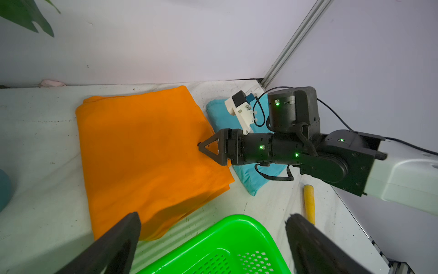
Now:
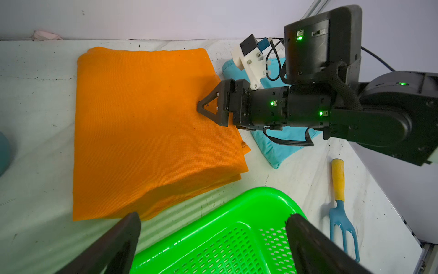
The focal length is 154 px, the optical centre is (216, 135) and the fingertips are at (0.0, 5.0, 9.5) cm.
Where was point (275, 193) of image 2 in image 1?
[250, 221]
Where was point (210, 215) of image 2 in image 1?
[191, 241]
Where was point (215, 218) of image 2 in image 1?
[195, 243]
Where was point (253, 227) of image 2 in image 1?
[232, 253]
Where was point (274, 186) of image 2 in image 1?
[251, 213]
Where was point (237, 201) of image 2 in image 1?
[215, 227]
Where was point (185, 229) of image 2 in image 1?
[169, 255]
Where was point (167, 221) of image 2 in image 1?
[152, 250]
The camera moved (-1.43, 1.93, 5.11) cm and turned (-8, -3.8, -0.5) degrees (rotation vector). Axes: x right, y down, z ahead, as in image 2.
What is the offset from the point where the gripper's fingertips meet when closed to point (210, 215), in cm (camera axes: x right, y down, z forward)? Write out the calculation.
Same point in image 1: (191, 241)
Lens distortion: small
With the camera's turn undone = (191, 241) rotated by (8, 3.8, 0.5) degrees = (202, 211)
Shift in x = 202 - 210 = -8 px, too small to triangulate
Depth by eye: about 17.5 cm
Right of the camera: about -0.7 cm
Down from the camera: about 8.6 cm
Offset = (right, down, depth) - fingertips = (-0.7, 8.6, 17.5) - (0.0, 5.0, 9.5) = (-0.7, 3.6, 8.0) cm
Would closing now pinch that exact spot? no
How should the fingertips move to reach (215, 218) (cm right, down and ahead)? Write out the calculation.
Same point in image 1: (195, 243)
Lens distortion: small
With the camera's turn undone = (195, 243) rotated by (8, 3.8, 0.5) degrees = (206, 213)
Shift in x = 206 - 215 = -9 px, too small to triangulate
Depth by eye: about 17.4 cm
Right of the camera: about -0.2 cm
Down from the camera: about 8.8 cm
Offset = (right, down, depth) - fingertips = (-0.2, 8.8, 17.4) - (0.0, 5.0, 9.5) = (-0.2, 3.8, 7.9) cm
Would closing now pinch that exact spot? no
